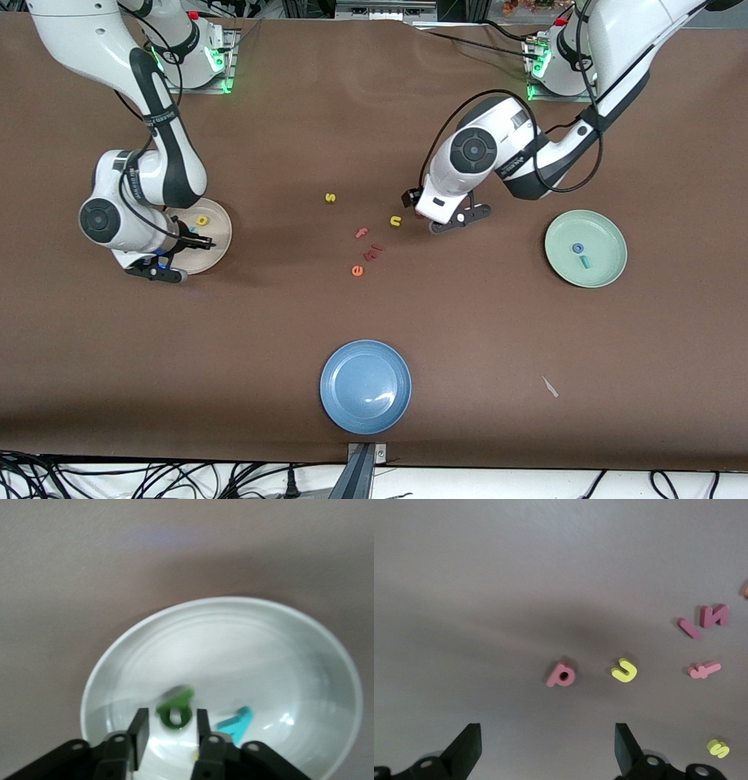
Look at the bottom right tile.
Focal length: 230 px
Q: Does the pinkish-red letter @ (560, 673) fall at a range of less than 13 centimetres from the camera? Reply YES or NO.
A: NO
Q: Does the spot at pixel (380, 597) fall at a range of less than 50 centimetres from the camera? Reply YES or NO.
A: YES
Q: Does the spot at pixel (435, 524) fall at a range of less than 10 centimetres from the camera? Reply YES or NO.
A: NO
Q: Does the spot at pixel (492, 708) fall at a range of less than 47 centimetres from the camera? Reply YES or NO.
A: YES
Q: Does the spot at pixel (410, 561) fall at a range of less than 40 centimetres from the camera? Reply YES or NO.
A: YES
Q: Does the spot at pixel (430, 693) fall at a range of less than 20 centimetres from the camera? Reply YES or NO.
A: NO
